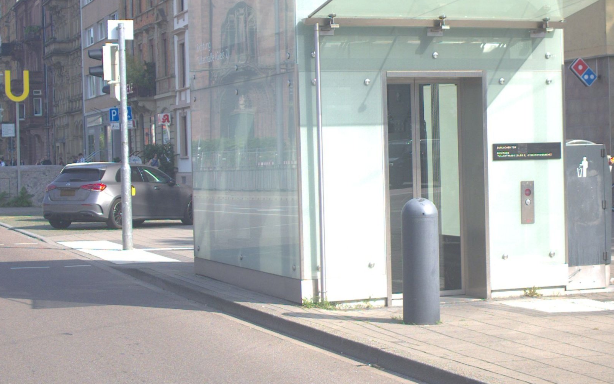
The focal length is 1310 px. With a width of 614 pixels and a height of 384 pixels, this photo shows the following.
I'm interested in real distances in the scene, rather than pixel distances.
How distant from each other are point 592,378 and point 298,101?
14.7ft

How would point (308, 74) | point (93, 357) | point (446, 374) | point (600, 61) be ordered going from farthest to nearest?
point (600, 61)
point (308, 74)
point (93, 357)
point (446, 374)

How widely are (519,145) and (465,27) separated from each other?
1264 millimetres

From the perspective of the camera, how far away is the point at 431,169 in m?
12.7

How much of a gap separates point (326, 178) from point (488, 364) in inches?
123

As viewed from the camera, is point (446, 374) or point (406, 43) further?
point (406, 43)

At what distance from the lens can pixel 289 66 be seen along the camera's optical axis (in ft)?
40.2

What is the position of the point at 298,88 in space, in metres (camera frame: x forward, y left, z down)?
(12.03, 0.08, -0.94)

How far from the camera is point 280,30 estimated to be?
12435 millimetres

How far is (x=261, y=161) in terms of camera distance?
42.9 ft

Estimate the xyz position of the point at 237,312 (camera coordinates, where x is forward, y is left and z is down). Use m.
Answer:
(12.39, 0.66, 1.13)

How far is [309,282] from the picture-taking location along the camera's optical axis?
11818mm

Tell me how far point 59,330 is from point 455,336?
3681 mm

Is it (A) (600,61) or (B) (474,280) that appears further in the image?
(A) (600,61)

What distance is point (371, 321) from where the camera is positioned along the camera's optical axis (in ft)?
39.5

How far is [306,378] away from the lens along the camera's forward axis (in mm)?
9413

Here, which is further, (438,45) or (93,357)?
(438,45)

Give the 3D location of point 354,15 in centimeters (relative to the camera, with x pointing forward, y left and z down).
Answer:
(1129, -41, -151)

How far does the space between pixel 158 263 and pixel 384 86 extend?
787 centimetres

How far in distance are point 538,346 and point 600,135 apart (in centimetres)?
1936

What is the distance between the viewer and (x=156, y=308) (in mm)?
13632

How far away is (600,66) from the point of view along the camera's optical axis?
28494 millimetres

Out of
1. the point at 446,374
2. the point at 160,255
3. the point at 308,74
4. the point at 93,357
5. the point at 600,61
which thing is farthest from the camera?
the point at 600,61
